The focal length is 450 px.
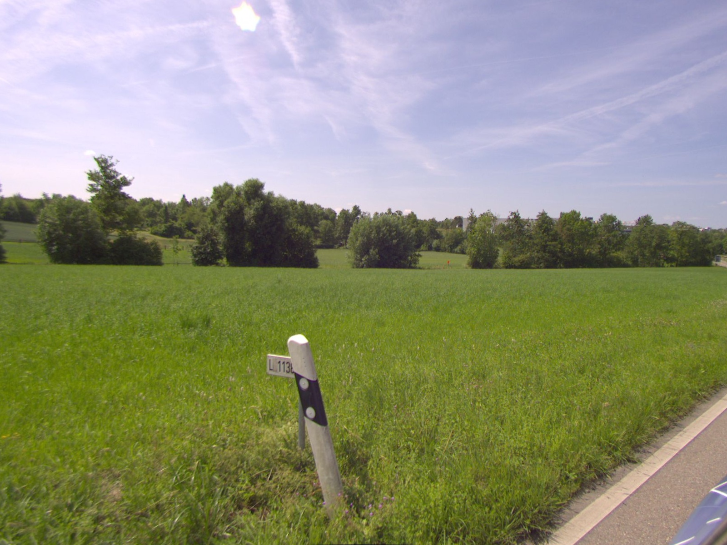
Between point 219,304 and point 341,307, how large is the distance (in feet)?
10.5

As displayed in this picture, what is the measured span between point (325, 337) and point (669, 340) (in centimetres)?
579

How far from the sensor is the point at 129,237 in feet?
198

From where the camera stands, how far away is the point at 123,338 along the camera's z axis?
6724 millimetres

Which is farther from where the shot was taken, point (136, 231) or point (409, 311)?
point (136, 231)

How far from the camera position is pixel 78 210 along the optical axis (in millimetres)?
56115

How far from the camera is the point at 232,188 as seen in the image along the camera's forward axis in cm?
6972

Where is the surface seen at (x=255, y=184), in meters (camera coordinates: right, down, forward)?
(-16.61, -12.99, 69.26)

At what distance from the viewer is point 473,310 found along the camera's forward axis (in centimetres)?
1110

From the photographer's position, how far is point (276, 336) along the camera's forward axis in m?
7.42

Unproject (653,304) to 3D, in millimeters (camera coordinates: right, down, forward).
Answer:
(10448, 1091, 16292)

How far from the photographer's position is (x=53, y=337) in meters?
6.73

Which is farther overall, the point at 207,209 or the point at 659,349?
the point at 207,209

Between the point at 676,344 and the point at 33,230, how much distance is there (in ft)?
213

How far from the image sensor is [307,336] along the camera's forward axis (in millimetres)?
7562

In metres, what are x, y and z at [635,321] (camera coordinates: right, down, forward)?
(6.68, 1.15, 11.07)

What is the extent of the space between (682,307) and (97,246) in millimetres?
60307

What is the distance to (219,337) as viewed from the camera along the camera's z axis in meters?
7.24

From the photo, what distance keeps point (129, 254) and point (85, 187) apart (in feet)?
33.4

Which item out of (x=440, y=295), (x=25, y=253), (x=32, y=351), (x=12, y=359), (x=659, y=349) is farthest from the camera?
(x=25, y=253)

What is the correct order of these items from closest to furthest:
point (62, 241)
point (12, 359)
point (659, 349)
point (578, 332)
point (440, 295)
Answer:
point (12, 359) → point (659, 349) → point (578, 332) → point (440, 295) → point (62, 241)

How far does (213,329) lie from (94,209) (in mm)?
58064

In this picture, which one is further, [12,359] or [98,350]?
[98,350]
